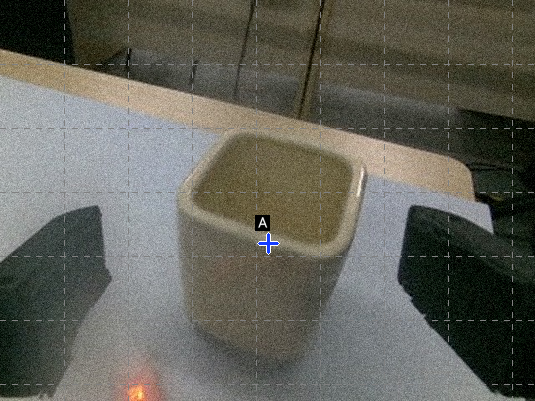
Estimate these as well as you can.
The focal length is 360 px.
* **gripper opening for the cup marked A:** 74 millimetres.
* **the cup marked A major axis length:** 125 millimetres.
